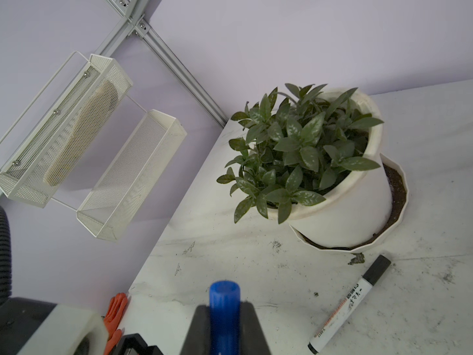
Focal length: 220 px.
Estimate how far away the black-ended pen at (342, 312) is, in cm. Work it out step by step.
Physical size ~ 13.7 cm
Edges: (311, 351), (386, 258)
Size in the image = sqrt((386 - 311)**2 + (351 - 258)**2) = 119 px
Depth = focal length * physical size / size in the image = 220 * 13.7 / 119 = 25.3 cm
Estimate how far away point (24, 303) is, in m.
0.10
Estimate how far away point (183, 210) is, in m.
0.67
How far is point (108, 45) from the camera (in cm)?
56.9
